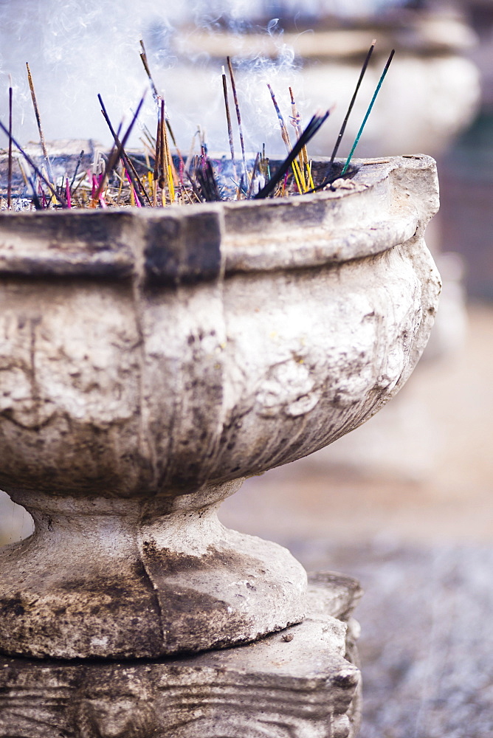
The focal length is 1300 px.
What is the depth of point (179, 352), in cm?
143.1
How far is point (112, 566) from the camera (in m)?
1.692
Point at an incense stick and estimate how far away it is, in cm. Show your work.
Pixel: (352, 102)
Edges: (327, 173), (374, 38)
Size in the image = sqrt((374 - 327)^2 + (173 - 38)^2) = 143 px
True size: about 17.9 cm
Depth = focal length * true size / size in the image = 1300 * 17.9 / 143 = 162.7 cm
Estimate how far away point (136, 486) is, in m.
1.537
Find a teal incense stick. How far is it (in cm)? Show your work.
Pixel: (367, 112)
Edges: (342, 176), (394, 49)
Size in the image = sqrt((394 - 342)^2 + (176 - 49)^2) = 137 px
True size: about 17.1 cm
Depth = focal length * true size / size in the image = 1300 * 17.1 / 137 = 162.3 cm
